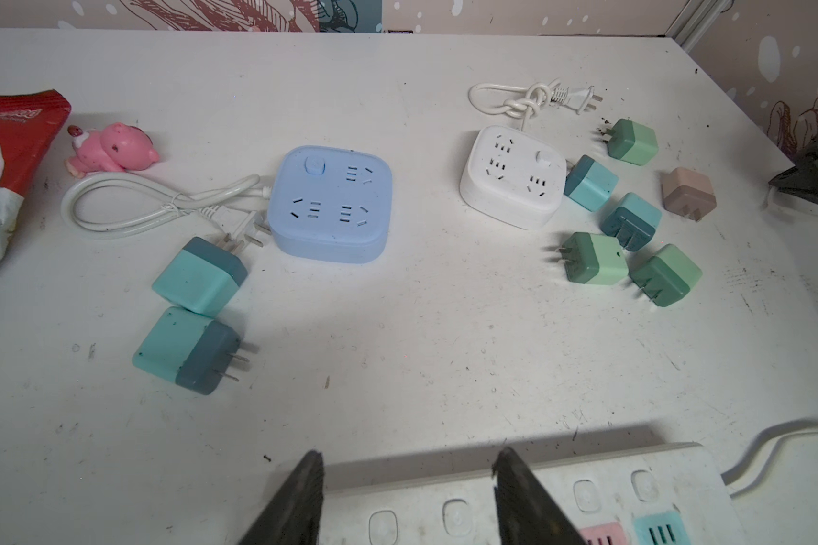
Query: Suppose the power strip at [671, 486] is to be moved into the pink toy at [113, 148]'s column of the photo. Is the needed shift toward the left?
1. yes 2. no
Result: 1
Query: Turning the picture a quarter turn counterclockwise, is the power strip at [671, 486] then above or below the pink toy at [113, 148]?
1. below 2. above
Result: 2
